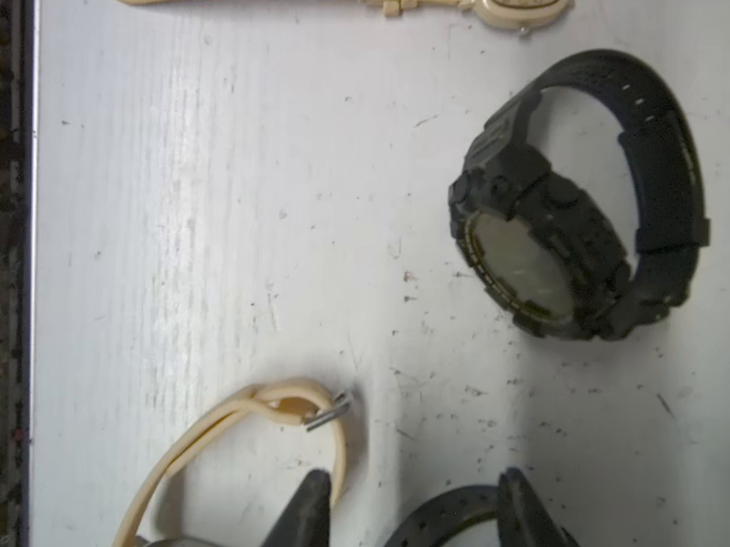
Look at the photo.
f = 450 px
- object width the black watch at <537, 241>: 0.08 m.
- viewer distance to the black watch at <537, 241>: 0.11 m.
